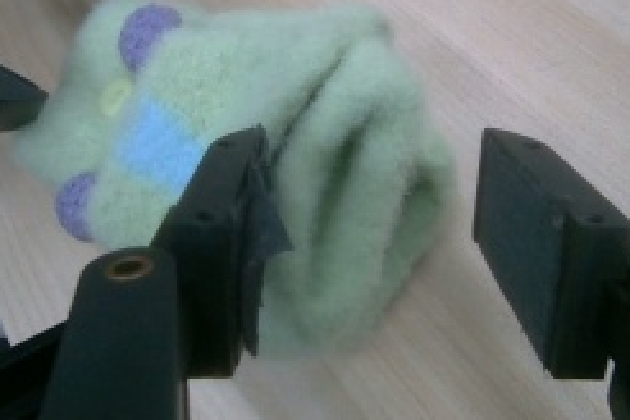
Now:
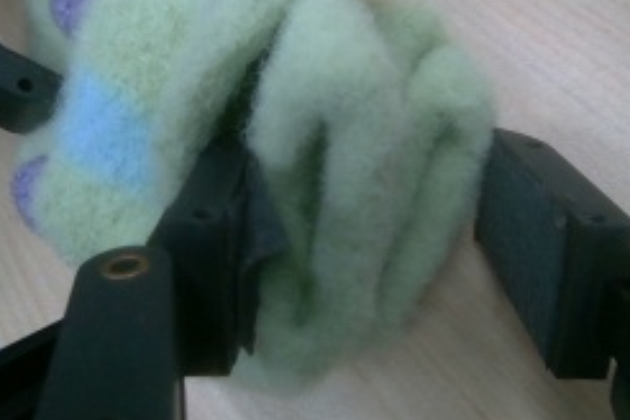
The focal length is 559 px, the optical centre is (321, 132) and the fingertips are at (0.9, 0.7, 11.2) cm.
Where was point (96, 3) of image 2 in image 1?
[162, 47]
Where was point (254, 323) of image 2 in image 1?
[257, 325]
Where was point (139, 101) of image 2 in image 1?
[191, 125]
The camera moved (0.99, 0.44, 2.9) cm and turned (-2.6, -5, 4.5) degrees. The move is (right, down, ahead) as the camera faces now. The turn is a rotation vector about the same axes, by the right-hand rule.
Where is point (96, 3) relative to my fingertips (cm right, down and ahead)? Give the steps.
Same point in image 1: (162, 47)
Lens distortion: small
Corrected for the turn = (162, 47) rotated by (2.6, 5, -4.5) degrees = (206, 34)
Shift in x = 206 - 96 = 110 px
Pixels from centre = 206 - 321 = -115 px
Depth = (focal length * move right - pixels from centre * move ahead) / shift = (559 * 0.99 - (-115) * 2.9) / 110 = (553.41 - (-333.5)) / 110 = 886.91 / 110 = 8.1 cm
Right of the camera = (x - centre x) * depth / focal length = (96 - 321) * 8.1 / 559 = -3.3 cm
Down from the camera = (y - centre y) * depth / focal length = (3 - 132) * 8.1 / 559 = -1.9 cm
From the fingertips = (right, down, depth) - fingertips = (-3.3, -1.9, 8.1) - (0.9, 0.7, 11.2) = (-4.2, -2.6, -3.1) cm
Between the fingers? no
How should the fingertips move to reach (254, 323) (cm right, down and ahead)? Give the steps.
Same point in image 1: (257, 325)
Lens distortion: small
Corrected for the turn = (257, 325) rotated by (2.6, 5, -4.5) degrees = (321, 299)
Shift in x = 321 - 254 = 67 px
Pixels from centre = 321 - 321 = 0 px
Depth = (focal length * move right - pixels from centre * move ahead) / shift = (559 * 0.99 - 0 * 2.9) / 67 = (553.41 - 0) / 67 = 553.41 / 67 = 8.3 cm
Right of the camera = (x - centre x) * depth / focal length = (254 - 321) * 8.3 / 559 = -1.0 cm
Down from the camera = (y - centre y) * depth / focal length = (323 - 132) * 8.3 / 559 = 2.8 cm
From the fingertips = (right, down, depth) - fingertips = (-1.0, 2.8, 8.3) - (0.9, 0.7, 11.2) = (-1.9, 2.1, -2.9) cm
Between the fingers? maybe
